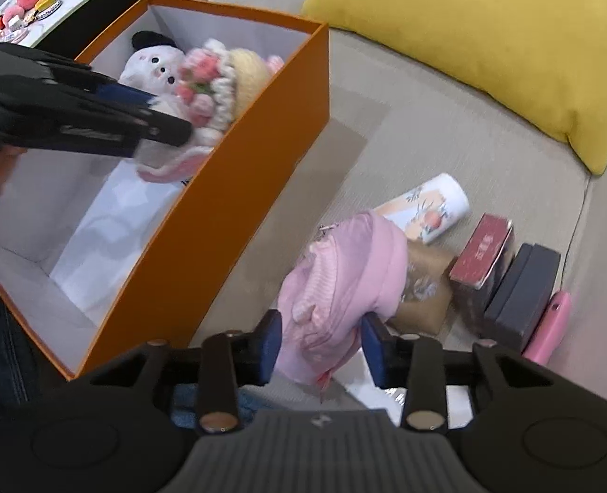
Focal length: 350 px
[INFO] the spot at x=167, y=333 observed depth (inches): 8.9
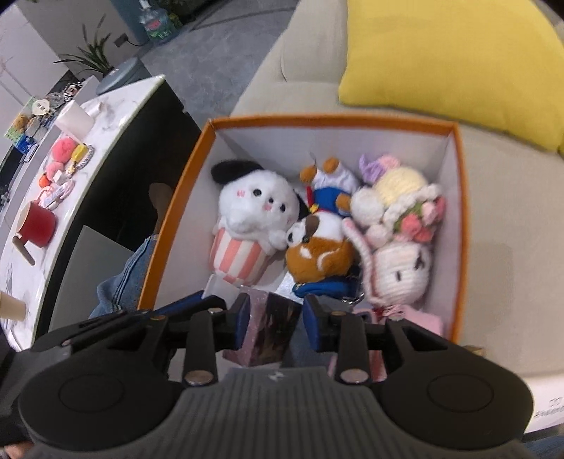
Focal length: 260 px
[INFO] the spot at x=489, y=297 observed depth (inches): 8.0
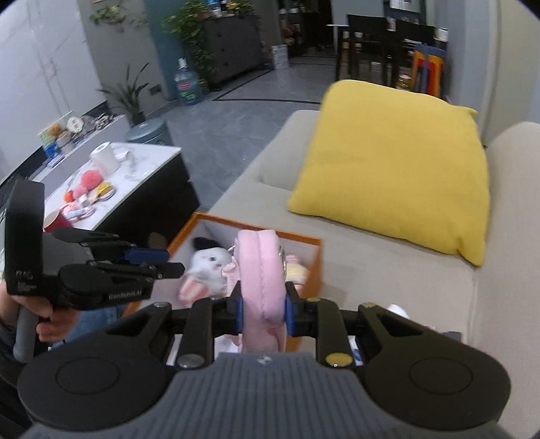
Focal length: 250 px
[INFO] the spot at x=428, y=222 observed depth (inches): 15.3
